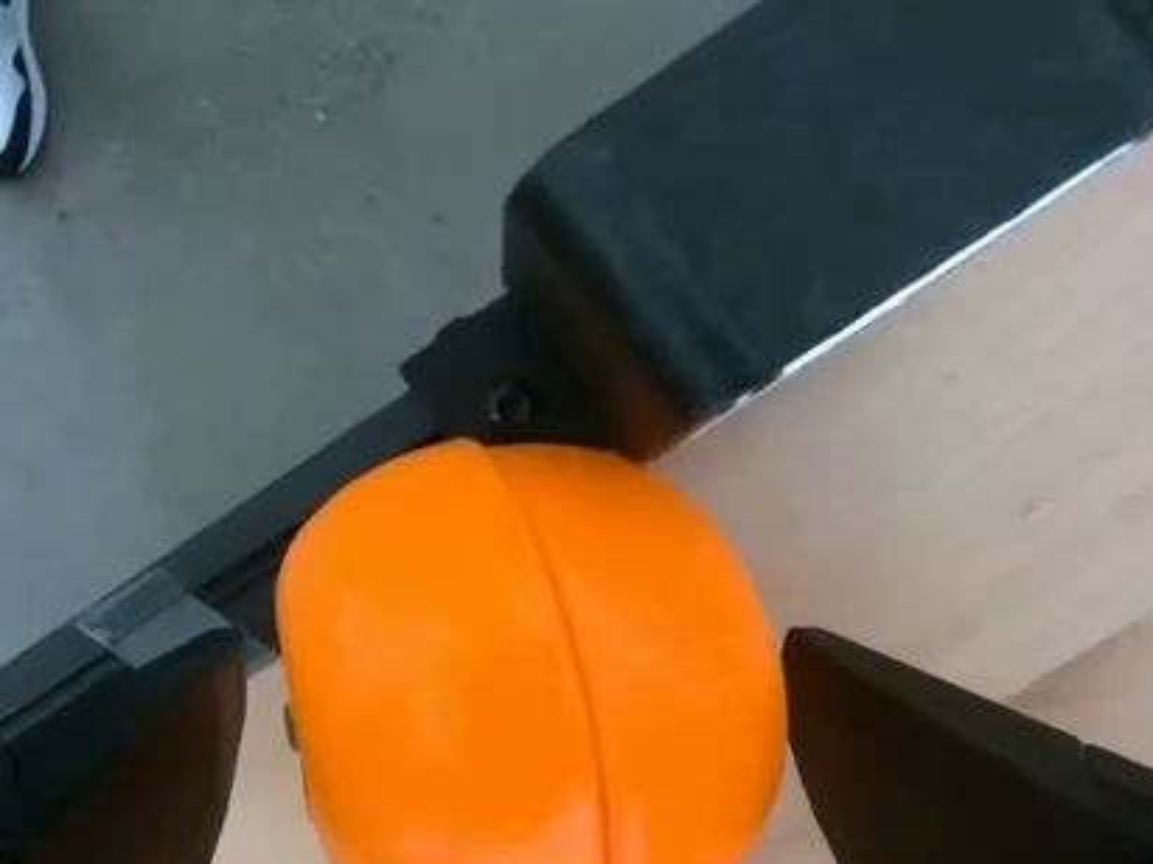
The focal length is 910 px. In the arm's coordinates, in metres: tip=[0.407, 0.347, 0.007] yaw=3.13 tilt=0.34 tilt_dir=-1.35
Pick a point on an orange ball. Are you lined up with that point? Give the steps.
Orange ball: at (534, 702)
Going straight down, the gripper lands at: (533, 661)
Gap right in the picture ~ 0.000 m
Gap up in the picture ~ 0.003 m
Picture right, in the arm's axes = (cos(yaw), sin(yaw)) = (cos(3.13), sin(3.13)) = (-1.000, 0.012)
Picture up, in the arm's axes = (-sin(yaw), cos(yaw)) = (-0.012, -1.000)
Move = gap right * picture right + gap up * picture up = 0.000 * (-1.000, 0.012) + 0.003 * (-0.012, -1.000) = (0.000, -0.003) m
Goal = tip + move = (0.407, 0.347) + (0.000, -0.003) = (0.407, 0.344) m
Length of the move = sqrt(0.000**2 + (-0.003)**2) = 0.003 m
Lined up (within 0.02 m)? 0.003 < 0.02, so yes
